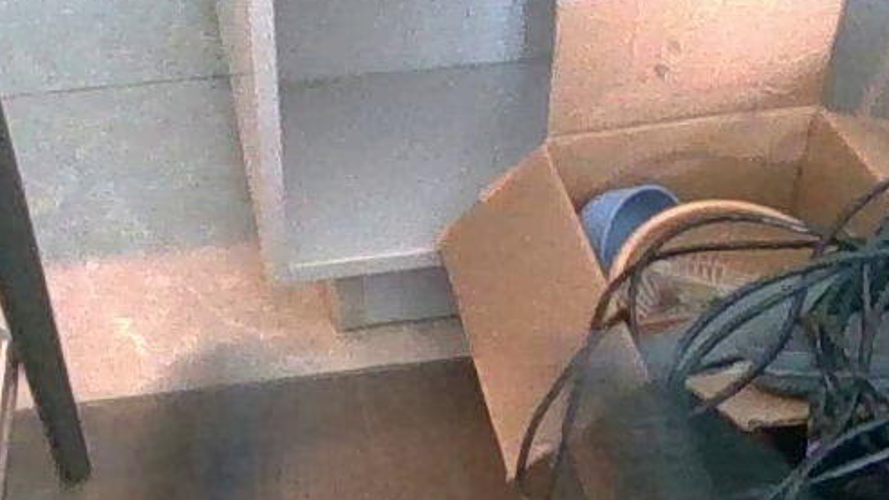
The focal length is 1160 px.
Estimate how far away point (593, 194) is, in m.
1.002
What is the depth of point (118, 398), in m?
1.078
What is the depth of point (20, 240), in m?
0.917
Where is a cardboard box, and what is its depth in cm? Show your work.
Location: (687, 78)
Endpoints: (456, 293), (838, 23)
Size in the image = sqrt((838 - 456)^2 + (293 - 23)^2) = 468 px
Real size: about 37.5 cm
Depth = focal length * real size / size in the image = 1160 * 37.5 / 468 = 92.9 cm
